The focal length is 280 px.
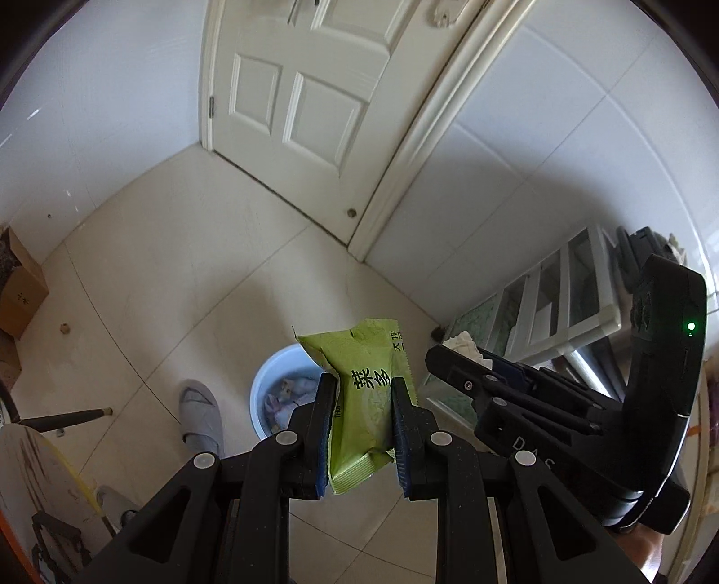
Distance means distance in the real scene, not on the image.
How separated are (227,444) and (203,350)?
0.902ft

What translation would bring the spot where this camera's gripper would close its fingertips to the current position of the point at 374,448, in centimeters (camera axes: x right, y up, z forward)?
(0.5, -1.5, -4.2)

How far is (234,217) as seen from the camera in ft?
3.03

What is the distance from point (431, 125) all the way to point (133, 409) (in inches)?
43.18

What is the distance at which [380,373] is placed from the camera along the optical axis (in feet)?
0.34

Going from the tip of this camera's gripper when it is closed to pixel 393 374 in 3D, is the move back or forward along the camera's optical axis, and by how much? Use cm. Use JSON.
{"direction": "back", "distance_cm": 2.3}

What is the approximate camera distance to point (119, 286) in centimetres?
67.9

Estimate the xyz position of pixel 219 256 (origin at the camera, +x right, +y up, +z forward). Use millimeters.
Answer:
(-464, 152, 845)

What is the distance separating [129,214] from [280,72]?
0.75 m

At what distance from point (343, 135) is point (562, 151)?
2.010 feet

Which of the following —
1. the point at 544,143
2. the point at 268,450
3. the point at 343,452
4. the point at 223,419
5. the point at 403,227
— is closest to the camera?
the point at 268,450

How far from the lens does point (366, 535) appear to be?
2.042ft

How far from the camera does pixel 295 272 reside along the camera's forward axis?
36.03 inches

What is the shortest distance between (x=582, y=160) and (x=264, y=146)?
104.3cm

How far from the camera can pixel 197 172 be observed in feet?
3.12

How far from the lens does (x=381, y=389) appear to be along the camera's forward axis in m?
0.10

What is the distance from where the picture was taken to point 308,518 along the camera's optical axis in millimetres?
607

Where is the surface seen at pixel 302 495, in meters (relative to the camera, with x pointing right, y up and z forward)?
(-0.016, -0.052, 0.063)

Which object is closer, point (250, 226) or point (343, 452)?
point (343, 452)

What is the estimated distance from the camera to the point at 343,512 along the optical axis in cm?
64.2

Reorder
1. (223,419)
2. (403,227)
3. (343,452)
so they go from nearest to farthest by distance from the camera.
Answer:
(343,452)
(223,419)
(403,227)

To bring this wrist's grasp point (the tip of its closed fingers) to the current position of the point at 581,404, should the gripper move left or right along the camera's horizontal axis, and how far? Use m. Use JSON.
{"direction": "right", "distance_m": 0.131}

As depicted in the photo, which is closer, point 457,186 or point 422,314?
point 457,186

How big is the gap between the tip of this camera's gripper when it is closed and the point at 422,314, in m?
0.91

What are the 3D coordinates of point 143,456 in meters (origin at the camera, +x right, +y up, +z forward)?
(-0.597, -0.422, 0.524)

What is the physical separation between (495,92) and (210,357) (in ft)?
3.24
